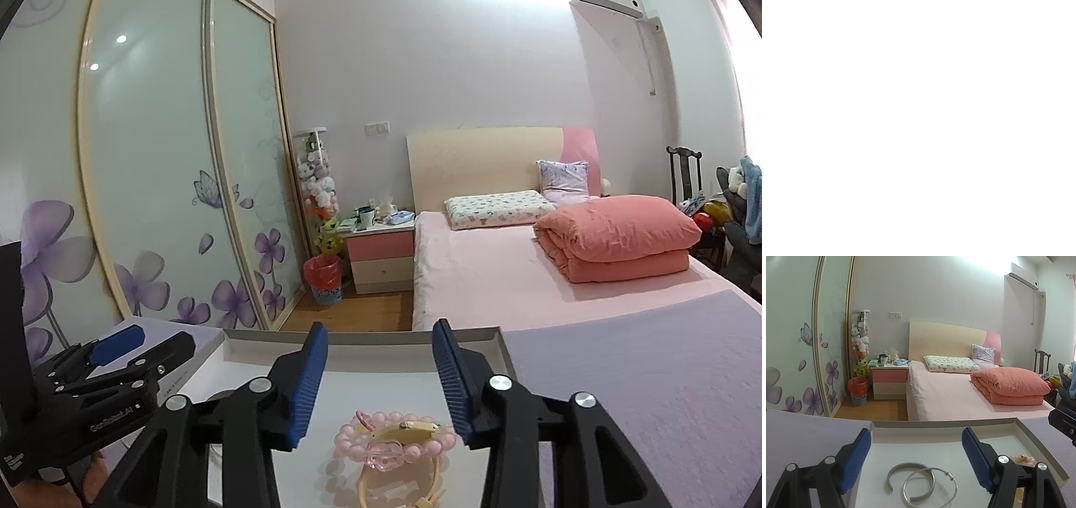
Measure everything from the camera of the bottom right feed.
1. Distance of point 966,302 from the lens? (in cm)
195.8 cm.
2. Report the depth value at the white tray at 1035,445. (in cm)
21.5 cm.
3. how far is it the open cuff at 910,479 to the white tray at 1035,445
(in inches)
10.1 in.
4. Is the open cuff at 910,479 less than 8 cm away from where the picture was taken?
No.
